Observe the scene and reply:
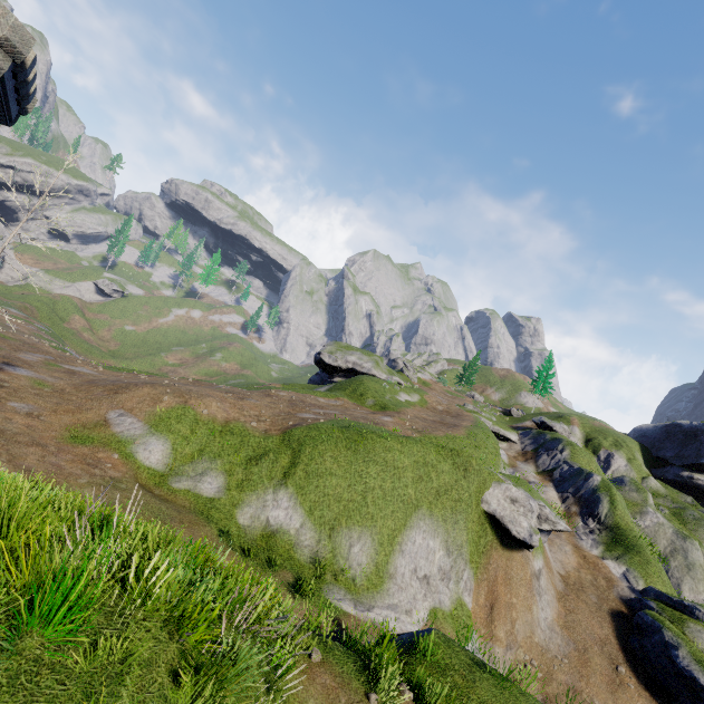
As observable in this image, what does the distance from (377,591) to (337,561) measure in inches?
82.3

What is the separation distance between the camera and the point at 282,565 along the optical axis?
46.5 ft

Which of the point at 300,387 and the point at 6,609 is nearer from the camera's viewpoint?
the point at 6,609

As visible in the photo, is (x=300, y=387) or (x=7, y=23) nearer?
(x=7, y=23)

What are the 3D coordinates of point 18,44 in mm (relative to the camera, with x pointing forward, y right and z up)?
(20102, -18742, 17275)

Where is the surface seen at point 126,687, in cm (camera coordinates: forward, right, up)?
(414, -263, -392)

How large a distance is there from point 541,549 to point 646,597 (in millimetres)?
6699

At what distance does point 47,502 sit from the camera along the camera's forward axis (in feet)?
20.8

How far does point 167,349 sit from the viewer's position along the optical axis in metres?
78.4

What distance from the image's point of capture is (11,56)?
66.3 ft

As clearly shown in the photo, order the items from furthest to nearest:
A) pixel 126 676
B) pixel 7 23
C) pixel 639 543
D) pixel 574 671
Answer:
pixel 639 543, pixel 7 23, pixel 574 671, pixel 126 676

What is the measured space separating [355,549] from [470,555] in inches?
250

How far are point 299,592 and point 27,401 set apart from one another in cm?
1447

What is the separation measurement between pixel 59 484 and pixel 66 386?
914 cm

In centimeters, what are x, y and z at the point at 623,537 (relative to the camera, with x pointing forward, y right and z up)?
(2495, 1896, -1298)

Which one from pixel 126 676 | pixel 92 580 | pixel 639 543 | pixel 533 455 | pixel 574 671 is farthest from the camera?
pixel 533 455

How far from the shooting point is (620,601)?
20.0 m

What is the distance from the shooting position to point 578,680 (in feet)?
51.5

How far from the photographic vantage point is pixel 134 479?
14632 millimetres

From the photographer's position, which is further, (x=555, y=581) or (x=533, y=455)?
(x=533, y=455)

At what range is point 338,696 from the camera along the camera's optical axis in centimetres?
620

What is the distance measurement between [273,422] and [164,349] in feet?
221

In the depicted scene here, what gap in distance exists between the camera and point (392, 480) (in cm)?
1848
